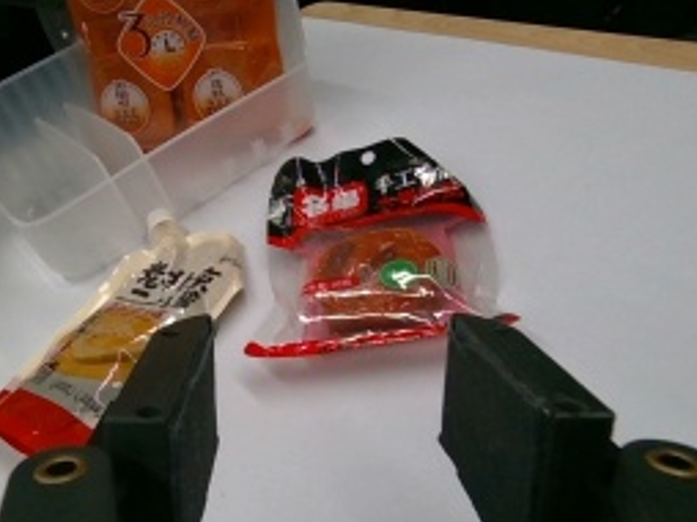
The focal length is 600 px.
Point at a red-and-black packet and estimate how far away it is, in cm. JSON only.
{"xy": [380, 248], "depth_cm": 28.3}
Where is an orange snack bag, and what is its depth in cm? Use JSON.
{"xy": [174, 53], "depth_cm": 40.6}
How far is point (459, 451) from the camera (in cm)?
9.7
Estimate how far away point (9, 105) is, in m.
0.42
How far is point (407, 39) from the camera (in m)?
0.51
